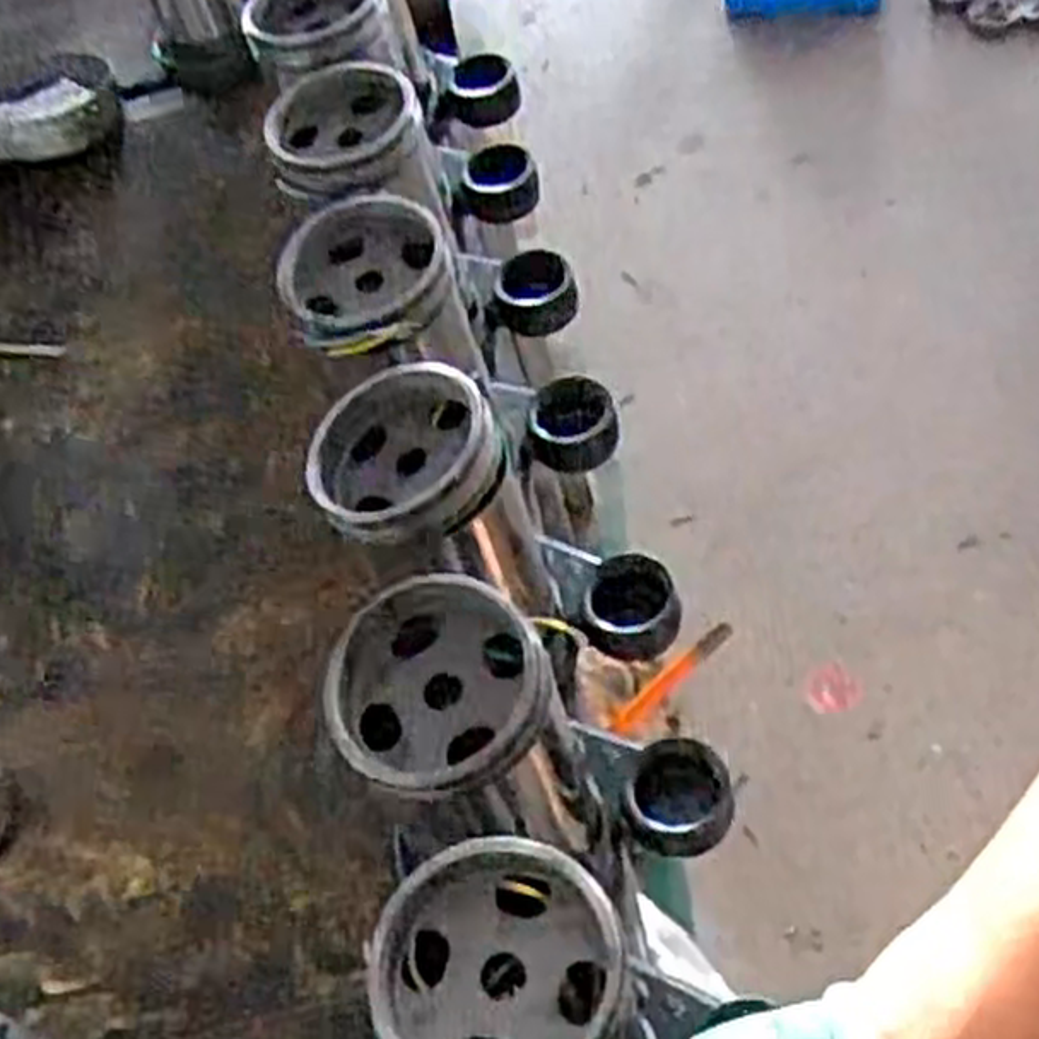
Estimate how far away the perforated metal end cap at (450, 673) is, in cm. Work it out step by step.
Opposite edges: (322, 686), (553, 686)
Physical span ≈ 9.4 cm
Span in the image = 553 − 322 = 231 px
Focal length ≈ 1290 px
Distance from the camera = focal length × physical span / span in the image = 1290 × 9.4 / 231 = 52.5 cm
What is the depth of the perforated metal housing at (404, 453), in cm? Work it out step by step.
Opposite edges: (306, 455), (505, 455)
Physical span ≈ 9.2 cm
Span in the image = 505 − 306 = 199 px
Distance from the camera = focal length × physical span / span in the image = 1290 × 9.2 / 199 = 59.6 cm
